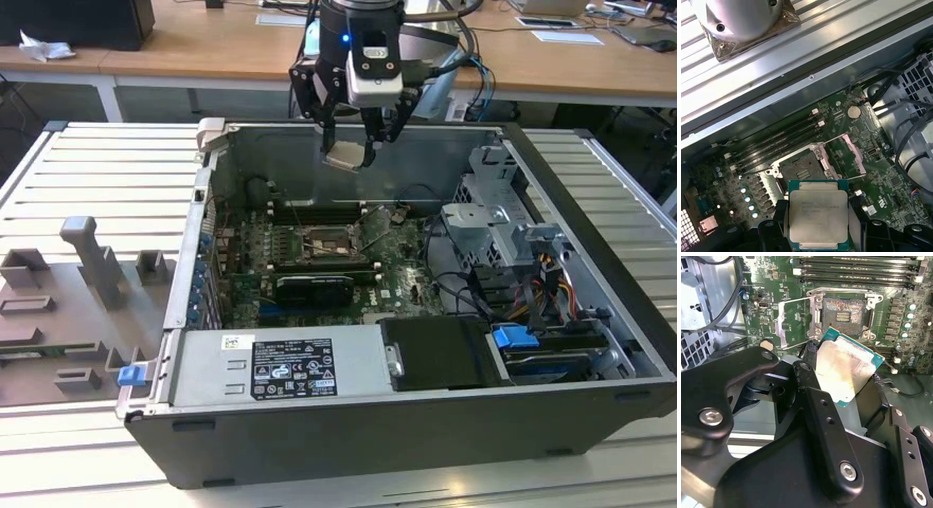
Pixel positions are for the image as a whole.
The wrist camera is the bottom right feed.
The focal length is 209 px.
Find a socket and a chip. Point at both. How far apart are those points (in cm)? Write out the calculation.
Socket: pixel (843, 314), depth ≈ 29.0 cm
Chip: pixel (843, 371), depth ≈ 14.2 cm
Offset across the image ≈ 8.8 cm
Depth offset = 29.0 - 14.2 = 14.8 cm
Total distance = √(offset across the image² + depth offset²) = √(8.8² + 14.8²) = 17.2 cm
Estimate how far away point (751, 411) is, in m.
0.256
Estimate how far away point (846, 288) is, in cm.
27.2
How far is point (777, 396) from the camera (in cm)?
11.0
